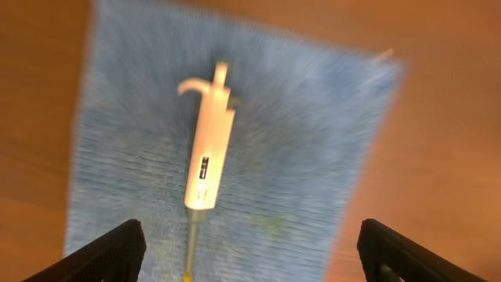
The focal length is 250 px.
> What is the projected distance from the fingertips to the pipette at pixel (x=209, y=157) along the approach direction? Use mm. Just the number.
131
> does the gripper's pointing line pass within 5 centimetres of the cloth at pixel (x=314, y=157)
no
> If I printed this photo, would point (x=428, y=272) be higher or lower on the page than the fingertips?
lower
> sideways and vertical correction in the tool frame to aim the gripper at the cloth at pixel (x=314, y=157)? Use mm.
60 to the right / 55 down
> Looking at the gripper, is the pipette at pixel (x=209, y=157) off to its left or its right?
left
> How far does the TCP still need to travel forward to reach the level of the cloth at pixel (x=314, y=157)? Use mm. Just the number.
159
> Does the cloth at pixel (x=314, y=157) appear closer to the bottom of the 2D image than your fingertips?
no
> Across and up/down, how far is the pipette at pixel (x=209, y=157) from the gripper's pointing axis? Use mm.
42 to the left / 43 down
